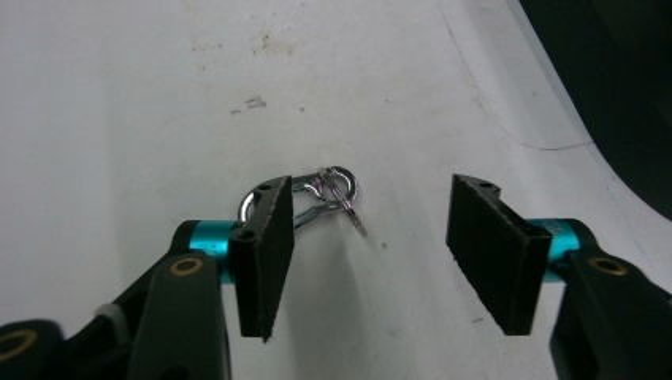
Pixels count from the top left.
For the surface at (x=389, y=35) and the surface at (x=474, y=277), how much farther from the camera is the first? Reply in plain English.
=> The additional distance from the camera to the surface at (x=389, y=35), beyond the surface at (x=474, y=277), is 77 millimetres.
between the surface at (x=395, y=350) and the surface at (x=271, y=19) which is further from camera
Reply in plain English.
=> Of the two, the surface at (x=395, y=350) and the surface at (x=271, y=19), the farther is the surface at (x=271, y=19).
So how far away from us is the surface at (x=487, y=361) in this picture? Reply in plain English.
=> The surface at (x=487, y=361) sits 126 millimetres from the camera.
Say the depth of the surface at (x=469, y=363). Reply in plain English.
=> Measured from the camera, the surface at (x=469, y=363) is 126 millimetres away.
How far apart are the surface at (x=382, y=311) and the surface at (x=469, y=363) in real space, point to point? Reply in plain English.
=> The surface at (x=469, y=363) lies at a distance from the surface at (x=382, y=311) of about 37 millimetres.
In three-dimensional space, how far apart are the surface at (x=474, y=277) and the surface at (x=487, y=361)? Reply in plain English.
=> Measured point to point, the surface at (x=474, y=277) and the surface at (x=487, y=361) are 59 millimetres apart.
